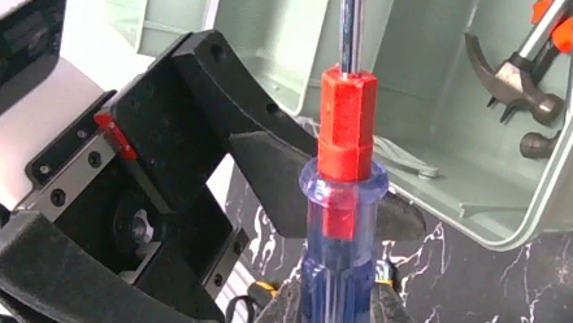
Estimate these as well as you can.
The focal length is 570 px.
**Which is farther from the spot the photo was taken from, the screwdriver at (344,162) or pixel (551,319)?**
pixel (551,319)

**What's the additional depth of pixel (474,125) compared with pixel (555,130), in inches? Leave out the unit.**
2.5

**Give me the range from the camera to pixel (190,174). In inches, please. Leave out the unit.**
9.1

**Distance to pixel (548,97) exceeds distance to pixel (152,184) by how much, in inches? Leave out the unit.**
5.2

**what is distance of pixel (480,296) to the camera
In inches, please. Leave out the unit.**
15.8

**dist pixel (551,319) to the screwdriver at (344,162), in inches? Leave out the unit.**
11.7

